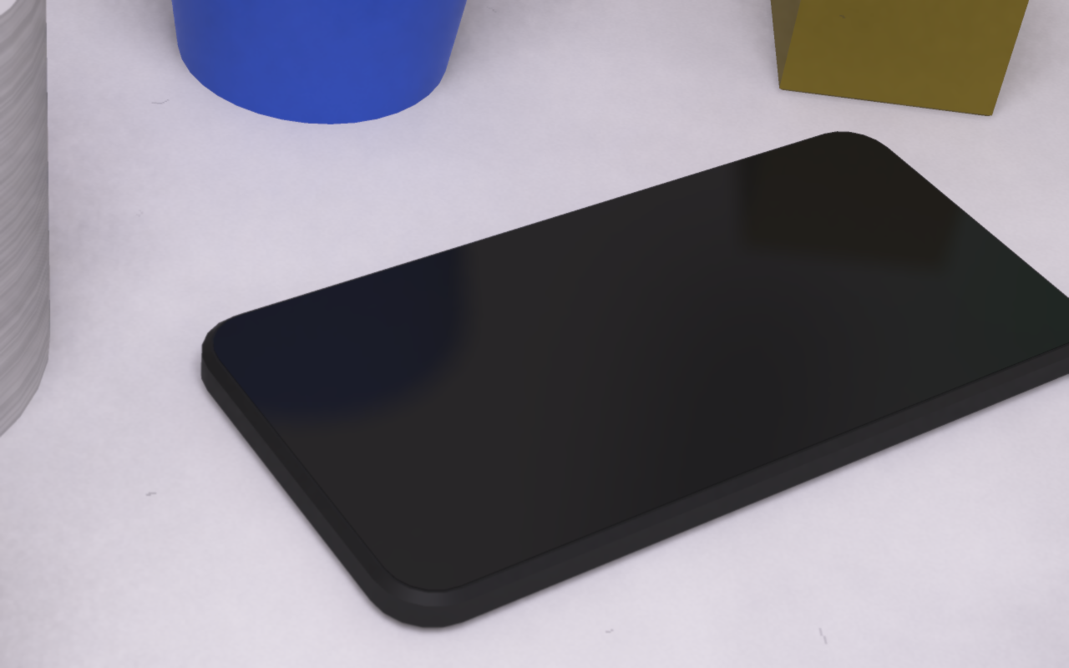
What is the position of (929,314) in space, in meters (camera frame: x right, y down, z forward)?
(0.076, -0.004, 0.422)

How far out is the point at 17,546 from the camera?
0.357 metres

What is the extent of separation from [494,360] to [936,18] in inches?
5.67

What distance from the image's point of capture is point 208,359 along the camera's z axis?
0.387m

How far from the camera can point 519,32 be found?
0.495m

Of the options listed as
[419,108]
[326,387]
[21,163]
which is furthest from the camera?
[419,108]

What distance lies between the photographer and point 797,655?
1.187 feet

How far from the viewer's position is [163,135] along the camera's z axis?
0.447 metres

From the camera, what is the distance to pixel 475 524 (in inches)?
14.30

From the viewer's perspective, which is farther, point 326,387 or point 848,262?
point 848,262

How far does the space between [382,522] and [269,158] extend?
0.112m

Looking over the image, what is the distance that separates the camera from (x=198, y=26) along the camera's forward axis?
17.77 inches

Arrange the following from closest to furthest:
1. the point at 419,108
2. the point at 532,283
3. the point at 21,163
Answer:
the point at 21,163 → the point at 532,283 → the point at 419,108

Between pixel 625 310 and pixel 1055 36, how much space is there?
0.169m

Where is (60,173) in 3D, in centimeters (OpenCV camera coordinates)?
(-9.3, -3.2, 43.4)

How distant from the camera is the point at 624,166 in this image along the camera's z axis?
46.0 cm

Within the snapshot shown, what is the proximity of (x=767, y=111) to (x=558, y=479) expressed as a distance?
0.459 ft

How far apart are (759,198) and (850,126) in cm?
4.9

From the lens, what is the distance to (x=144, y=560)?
1.176ft

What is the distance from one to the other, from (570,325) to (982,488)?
80mm

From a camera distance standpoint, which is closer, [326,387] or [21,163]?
[21,163]

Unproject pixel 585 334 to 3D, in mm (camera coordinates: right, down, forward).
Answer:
(9, 0, 404)
